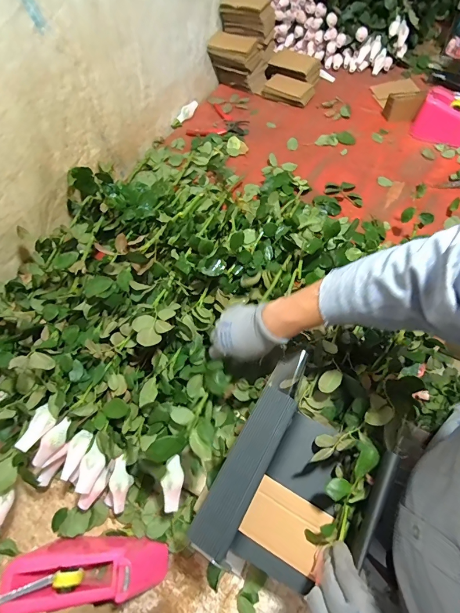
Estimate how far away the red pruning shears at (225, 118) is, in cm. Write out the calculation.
Edges: (186, 131), (248, 130)
True span parallel to the image plane ≈ 19.4 cm
Span in pixels = sqrt((248 - 186)^2 + (131 - 130)^2) = 62 px
Focal length ≈ 330 px
Distance = focal length * true span / span in pixels = 330 * 19.4 / 62 = 103.3 cm
